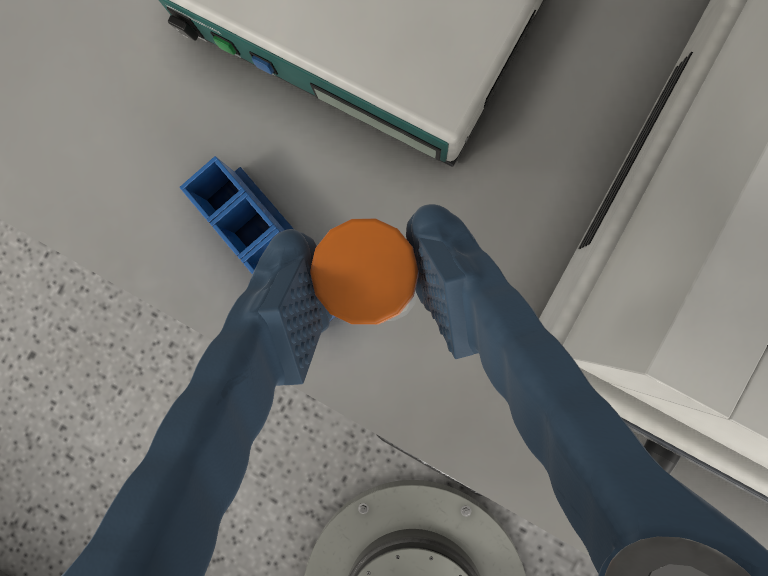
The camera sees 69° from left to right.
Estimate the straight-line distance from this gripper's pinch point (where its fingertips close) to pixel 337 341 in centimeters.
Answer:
34.7

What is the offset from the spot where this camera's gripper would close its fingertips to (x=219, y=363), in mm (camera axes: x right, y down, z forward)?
(-32, 24, -51)

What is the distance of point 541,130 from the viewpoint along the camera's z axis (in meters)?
0.516

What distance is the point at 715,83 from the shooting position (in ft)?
1.239

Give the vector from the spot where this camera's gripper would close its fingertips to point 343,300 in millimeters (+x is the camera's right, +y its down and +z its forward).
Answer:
(-6, 11, -19)

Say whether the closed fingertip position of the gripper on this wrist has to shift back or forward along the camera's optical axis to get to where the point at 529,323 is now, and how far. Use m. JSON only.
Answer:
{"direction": "back", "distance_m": 0.058}

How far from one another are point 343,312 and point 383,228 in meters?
0.026

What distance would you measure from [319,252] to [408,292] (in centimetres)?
2.8

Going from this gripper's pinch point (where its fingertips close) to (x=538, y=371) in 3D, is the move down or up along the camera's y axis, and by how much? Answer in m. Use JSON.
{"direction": "down", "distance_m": 0.023}

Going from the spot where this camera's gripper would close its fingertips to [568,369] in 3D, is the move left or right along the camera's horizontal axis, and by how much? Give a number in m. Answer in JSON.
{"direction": "right", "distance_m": 0.039}

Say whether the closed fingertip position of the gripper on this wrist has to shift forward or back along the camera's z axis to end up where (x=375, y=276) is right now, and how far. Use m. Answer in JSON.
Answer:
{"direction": "back", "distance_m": 0.020}

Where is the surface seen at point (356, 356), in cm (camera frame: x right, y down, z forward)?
(-2.5, 6.3, 51.4)

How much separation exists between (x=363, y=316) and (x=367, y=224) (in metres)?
0.026

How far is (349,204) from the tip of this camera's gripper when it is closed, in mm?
356

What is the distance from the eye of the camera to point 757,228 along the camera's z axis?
9.68 inches

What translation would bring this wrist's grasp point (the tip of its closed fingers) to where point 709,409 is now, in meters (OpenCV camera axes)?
(0.147, 0.060, 0.066)

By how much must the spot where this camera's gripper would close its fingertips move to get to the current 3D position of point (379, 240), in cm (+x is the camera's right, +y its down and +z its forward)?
(0.4, -0.6, -1.9)

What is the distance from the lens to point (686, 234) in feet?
0.933

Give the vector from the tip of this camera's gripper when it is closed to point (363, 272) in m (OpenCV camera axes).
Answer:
(-0.001, 0.003, -0.019)

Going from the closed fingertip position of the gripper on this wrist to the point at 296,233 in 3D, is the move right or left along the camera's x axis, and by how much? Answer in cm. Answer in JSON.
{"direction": "left", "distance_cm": 2.1}
